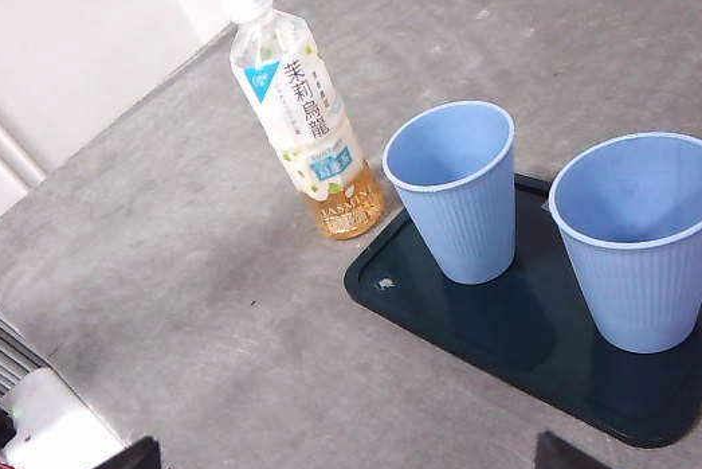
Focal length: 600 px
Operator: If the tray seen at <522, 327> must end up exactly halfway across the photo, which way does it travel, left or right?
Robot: Left.
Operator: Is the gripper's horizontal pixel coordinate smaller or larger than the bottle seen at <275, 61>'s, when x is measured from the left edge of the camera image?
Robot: Larger.
